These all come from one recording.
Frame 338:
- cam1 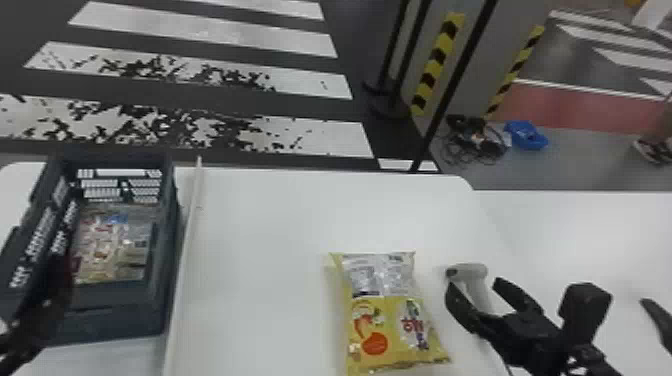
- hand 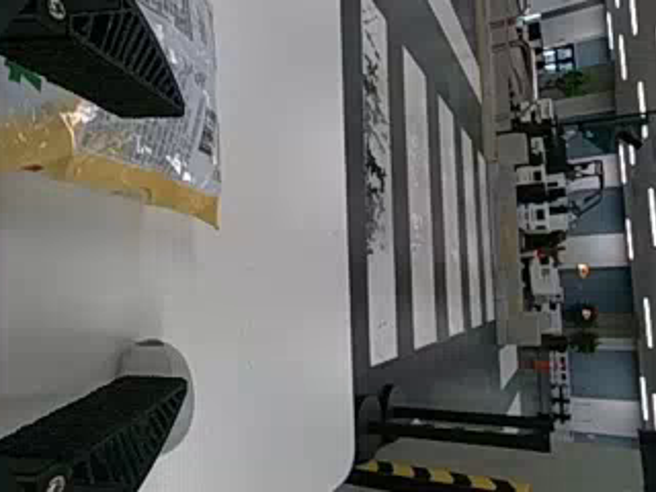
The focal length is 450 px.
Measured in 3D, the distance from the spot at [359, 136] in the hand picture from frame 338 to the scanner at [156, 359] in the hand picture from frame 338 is 2339mm.
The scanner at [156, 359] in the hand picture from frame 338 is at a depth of 301mm.
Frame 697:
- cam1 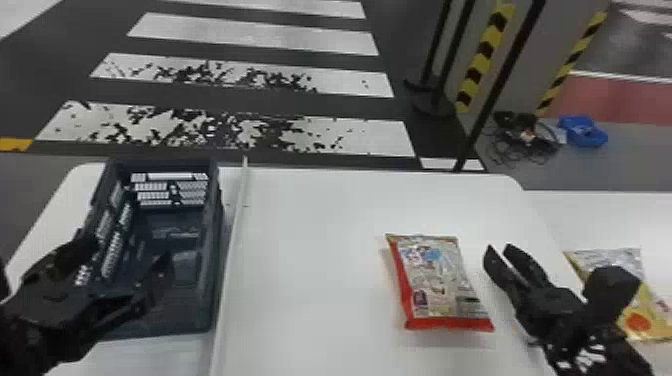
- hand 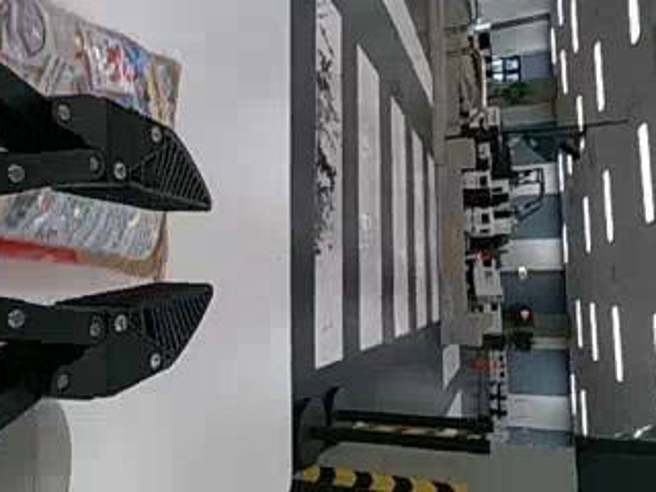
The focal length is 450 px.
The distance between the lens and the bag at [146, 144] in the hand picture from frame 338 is 282mm.
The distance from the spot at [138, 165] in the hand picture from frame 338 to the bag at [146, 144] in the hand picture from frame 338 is 14mm.
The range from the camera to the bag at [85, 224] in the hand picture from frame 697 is 258mm.
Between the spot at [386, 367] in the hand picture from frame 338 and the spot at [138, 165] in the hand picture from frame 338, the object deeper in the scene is the spot at [386, 367] in the hand picture from frame 338.
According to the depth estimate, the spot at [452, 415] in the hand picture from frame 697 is 6965mm from the camera.
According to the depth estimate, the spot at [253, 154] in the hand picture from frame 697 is 501mm from the camera.
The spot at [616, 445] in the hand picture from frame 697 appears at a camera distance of 1193mm.
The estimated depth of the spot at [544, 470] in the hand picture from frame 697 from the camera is 2197mm.
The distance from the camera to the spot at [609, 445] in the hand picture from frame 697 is 1199mm.
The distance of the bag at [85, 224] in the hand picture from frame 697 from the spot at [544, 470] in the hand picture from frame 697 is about 2573mm.
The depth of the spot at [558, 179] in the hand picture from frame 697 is 12659mm.
